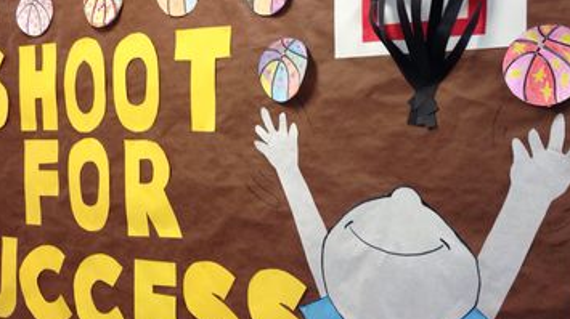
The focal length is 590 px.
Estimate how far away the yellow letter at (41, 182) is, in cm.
131.2
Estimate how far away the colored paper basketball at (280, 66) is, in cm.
99.4
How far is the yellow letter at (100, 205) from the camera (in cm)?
123.4
